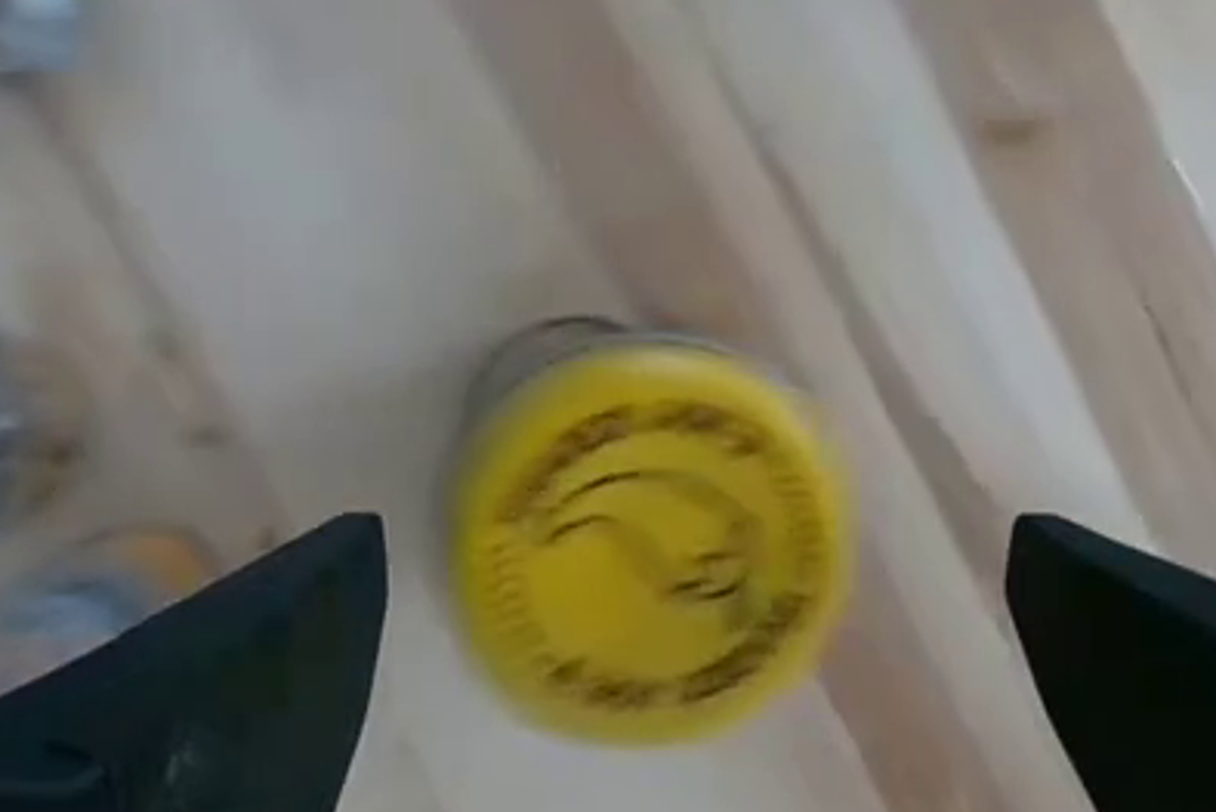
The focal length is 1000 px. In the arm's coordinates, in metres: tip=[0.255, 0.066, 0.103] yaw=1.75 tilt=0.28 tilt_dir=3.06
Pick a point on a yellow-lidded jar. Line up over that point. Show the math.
Yellow-lidded jar: at (646, 535)
Going straight down, the gripper lands at: (692, 540)
Offset right in the image ≈ -0.005 m
Offset up in the image ≈ 0.001 m
Image right, in the arm's axes = (cos(yaw), sin(yaw)) = (cos(1.75), sin(1.75)) = (-0.178, 0.984)
Image up, in the arm's axes = (-sin(yaw), cos(yaw)) = (-0.984, -0.178)
Move = offset right × image right + offset up × image up = -0.005 × (-0.178, 0.984) + 0.001 × (-0.984, -0.178) = (0.000, -0.005) m
Goal = tip + move = (0.255, 0.066) + (0.000, -0.005) = (0.255, 0.061) m
Distance to move = √(0.000² + (-0.005)²) = 0.005 m
Lined up before moving (within 0.02 m)? 0.005 < 0.02, so yes
